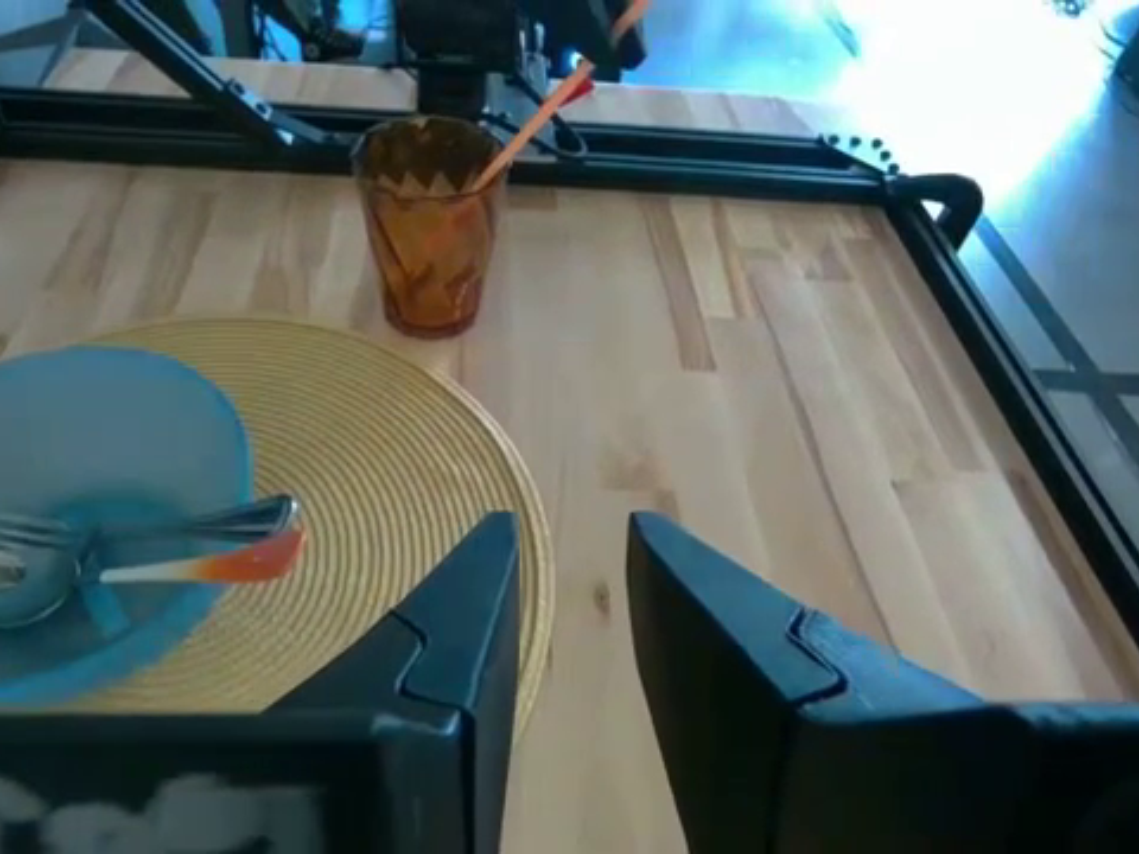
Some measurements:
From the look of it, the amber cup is 418mm from the camera.
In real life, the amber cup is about 129mm long.
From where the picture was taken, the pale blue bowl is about 371mm away.
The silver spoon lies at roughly 340mm from the camera.
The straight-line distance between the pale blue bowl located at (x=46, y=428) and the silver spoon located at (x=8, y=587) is 77mm.
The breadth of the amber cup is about 71mm.
